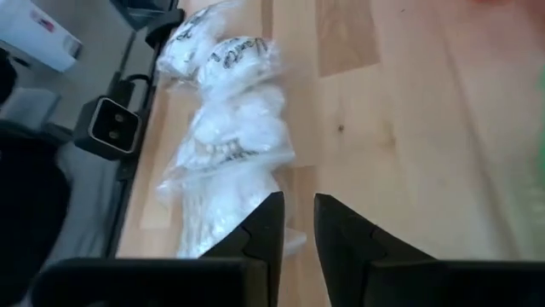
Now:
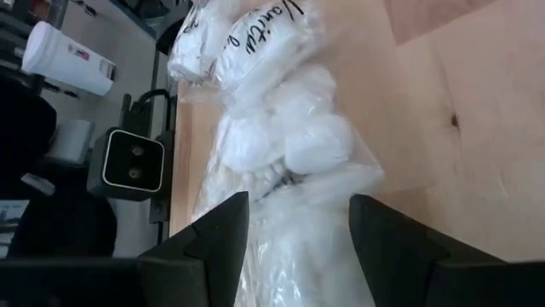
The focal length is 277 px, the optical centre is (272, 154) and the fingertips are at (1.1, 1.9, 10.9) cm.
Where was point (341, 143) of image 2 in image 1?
[278, 135]
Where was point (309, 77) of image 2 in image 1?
[267, 92]
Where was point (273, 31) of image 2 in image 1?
[244, 57]
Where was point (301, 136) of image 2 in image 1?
[254, 127]
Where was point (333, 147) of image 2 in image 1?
[273, 137]
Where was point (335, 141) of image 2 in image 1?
[274, 133]
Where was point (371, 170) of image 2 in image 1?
[289, 153]
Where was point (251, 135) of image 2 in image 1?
[219, 121]
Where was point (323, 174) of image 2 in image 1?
[262, 152]
